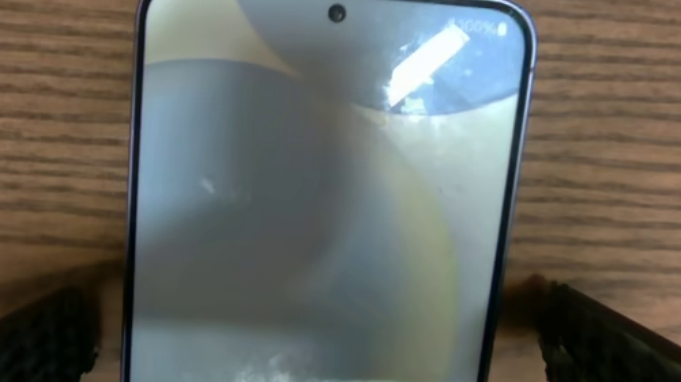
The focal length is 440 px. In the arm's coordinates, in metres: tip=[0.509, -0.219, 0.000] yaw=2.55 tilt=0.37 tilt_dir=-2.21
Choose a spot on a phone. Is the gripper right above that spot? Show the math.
Phone: at (333, 98)
Going straight down, the gripper lands at: (300, 311)
Gap right in the picture ≈ 0.005 m
Gap up in the picture ≈ 0.046 m
Picture right, in the arm's axes = (cos(yaw), sin(yaw)) = (cos(2.55), sin(2.55)) = (-0.830, 0.558)
Picture up, in the arm's axes = (-sin(yaw), cos(yaw)) = (-0.558, -0.830)
Move = gap right × picture right + gap up × picture up = 0.005 × (-0.830, 0.558) + 0.046 × (-0.558, -0.830) = (-0.030, -0.035) m
Goal = tip + move = (0.509, -0.219) + (-0.030, -0.035) = (0.479, -0.254) m
Length of the move = √((-0.030)² + (-0.035)²) = 0.046 m
Lined up (within 0.02 m)? 0.046 ≥ 0.02, so no
